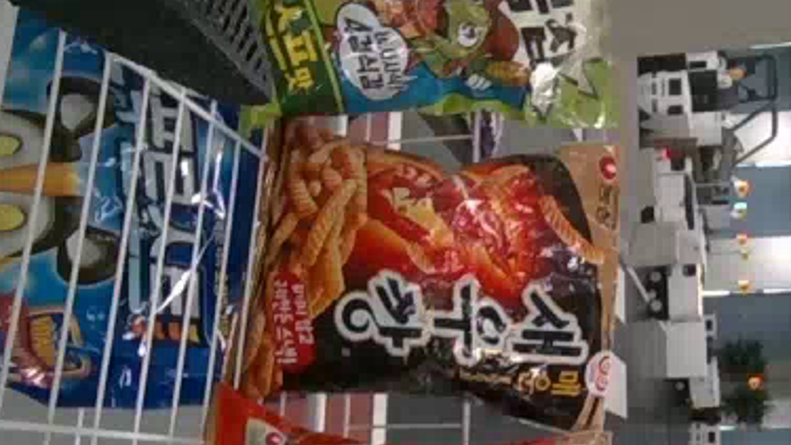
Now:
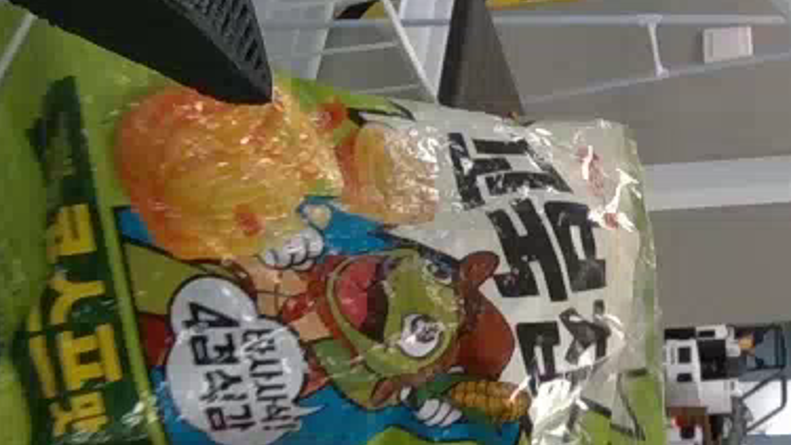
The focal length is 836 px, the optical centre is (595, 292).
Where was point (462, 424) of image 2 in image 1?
[492, 89]
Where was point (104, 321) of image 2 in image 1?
[304, 29]
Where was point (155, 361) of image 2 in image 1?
[332, 50]
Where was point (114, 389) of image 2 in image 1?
[314, 65]
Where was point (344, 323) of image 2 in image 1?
[426, 28]
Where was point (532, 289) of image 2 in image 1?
[528, 7]
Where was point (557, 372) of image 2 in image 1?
[545, 57]
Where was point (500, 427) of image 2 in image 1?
[514, 89]
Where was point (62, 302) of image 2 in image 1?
[282, 19]
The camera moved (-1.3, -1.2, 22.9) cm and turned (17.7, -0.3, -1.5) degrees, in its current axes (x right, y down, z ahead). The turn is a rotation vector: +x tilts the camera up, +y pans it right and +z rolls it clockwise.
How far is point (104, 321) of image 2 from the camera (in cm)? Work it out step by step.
In image 1: (304, 29)
Lens distortion: small
Corrected for the turn = (304, 29) rotated by (-17.7, 0.3, 1.5) degrees = (326, 289)
Shift in x = 326 − 104 = 222 px
Pixels from centre = 326 − 595 = -269 px
Depth = (focal length × move right − pixels from centre × move ahead) / shift = (836 × (-1.3) − (-269) × 22.9) / 222 = (-1086.8 − (-6160.1)) / 222 = 5073.3 / 222 = 22.9 cm
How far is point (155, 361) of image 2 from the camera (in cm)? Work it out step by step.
In image 1: (332, 50)
Lens distortion: small
Corrected for the turn = (332, 50) rotated by (-17.7, 0.3, 1.5) degrees = (350, 308)
Shift in x = 350 − 155 = 195 px
Pixels from centre = 350 − 595 = -245 px
Depth = (focal length × move right − pixels from centre × move ahead) / shift = (836 × (-1.3) − (-245) × 22.9) / 195 = (-1086.8 − (-5610.5)) / 195 = 4523.7 / 195 = 23.2 cm
